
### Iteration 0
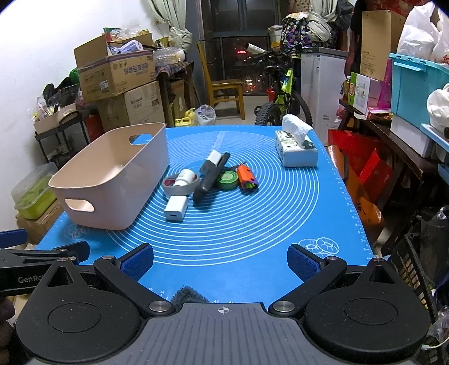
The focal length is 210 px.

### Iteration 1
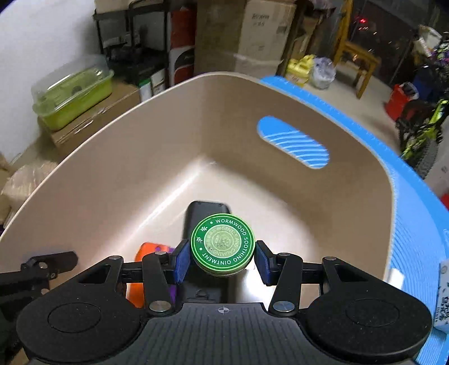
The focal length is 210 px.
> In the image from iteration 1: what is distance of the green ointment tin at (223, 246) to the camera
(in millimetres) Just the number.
131
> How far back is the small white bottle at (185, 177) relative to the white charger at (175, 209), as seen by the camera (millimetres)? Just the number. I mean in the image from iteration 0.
60
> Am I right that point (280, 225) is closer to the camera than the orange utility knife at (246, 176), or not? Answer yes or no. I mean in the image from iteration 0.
yes
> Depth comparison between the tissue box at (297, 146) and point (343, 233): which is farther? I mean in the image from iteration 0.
tissue box at (297, 146)
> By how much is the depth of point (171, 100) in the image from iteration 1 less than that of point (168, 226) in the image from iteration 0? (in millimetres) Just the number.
214
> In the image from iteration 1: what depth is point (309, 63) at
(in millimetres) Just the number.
1196
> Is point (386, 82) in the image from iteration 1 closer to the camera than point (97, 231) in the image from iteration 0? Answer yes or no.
no
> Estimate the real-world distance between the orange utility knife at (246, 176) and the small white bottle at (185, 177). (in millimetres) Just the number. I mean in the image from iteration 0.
130
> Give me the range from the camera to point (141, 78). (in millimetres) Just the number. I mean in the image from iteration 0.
1075
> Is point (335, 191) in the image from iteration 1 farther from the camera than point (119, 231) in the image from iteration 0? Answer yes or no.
no
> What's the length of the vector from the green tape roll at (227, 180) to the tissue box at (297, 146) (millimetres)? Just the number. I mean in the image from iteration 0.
197
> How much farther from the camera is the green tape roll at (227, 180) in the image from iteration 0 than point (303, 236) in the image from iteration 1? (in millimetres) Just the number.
215
